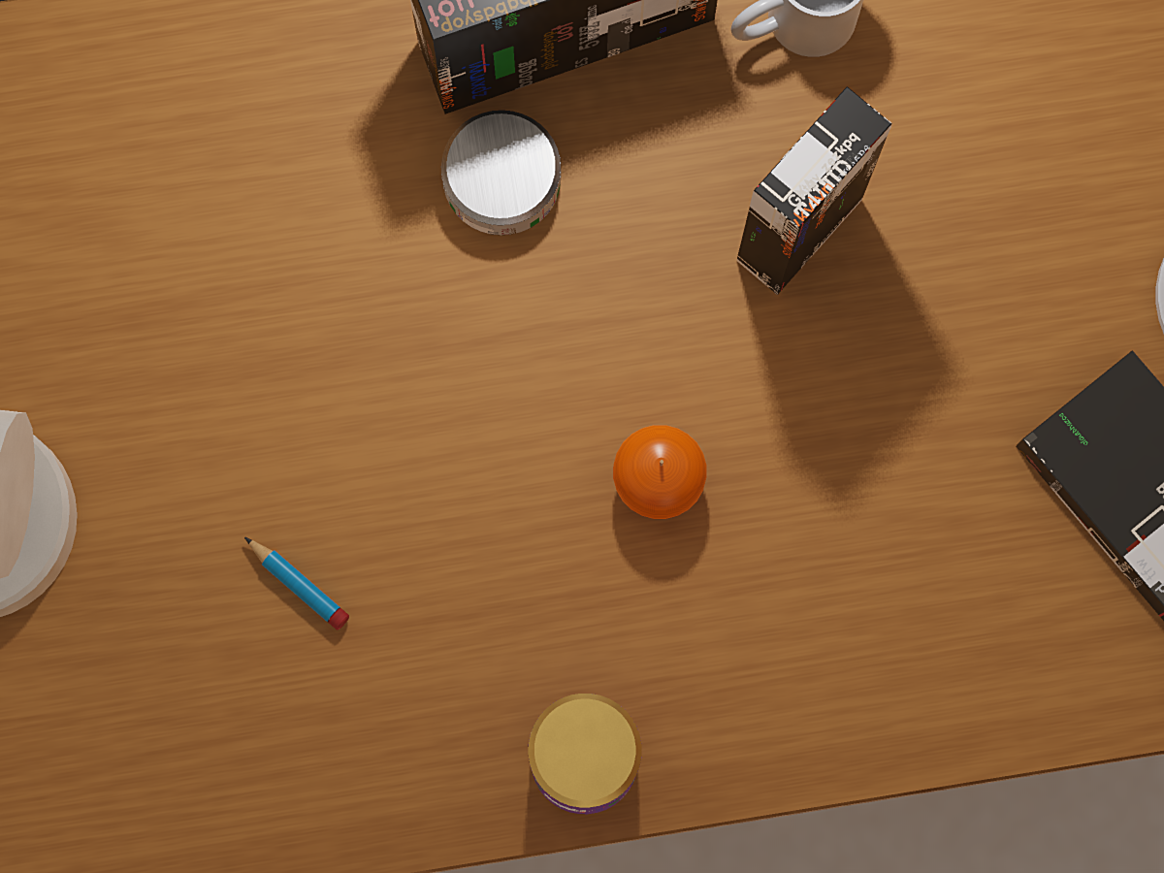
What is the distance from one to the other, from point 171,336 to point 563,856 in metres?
0.985

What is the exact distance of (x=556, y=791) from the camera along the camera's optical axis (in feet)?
5.371

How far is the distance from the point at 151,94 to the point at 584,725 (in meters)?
0.572

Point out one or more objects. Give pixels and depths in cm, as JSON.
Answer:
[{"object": "mug", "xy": [801, 23], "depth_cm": 178.7}, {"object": "box", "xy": [812, 190], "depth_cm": 164.2}]

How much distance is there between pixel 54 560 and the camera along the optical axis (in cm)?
174.4

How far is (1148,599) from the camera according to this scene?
1.765 metres

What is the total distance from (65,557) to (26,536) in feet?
0.113

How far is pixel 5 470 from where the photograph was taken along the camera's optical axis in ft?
5.268

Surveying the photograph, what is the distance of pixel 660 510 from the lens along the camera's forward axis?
1.739m

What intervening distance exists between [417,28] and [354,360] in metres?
0.240

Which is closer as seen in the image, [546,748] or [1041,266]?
[546,748]

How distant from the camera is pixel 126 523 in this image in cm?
178.1

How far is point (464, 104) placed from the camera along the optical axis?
1.831m

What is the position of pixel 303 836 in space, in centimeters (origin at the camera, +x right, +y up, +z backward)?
(-19.2, -27.5, -174.0)

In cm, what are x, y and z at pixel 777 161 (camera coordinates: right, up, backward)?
(14.1, 19.9, -183.2)

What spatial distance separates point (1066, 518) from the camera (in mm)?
1783

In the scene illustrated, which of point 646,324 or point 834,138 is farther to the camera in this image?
point 646,324
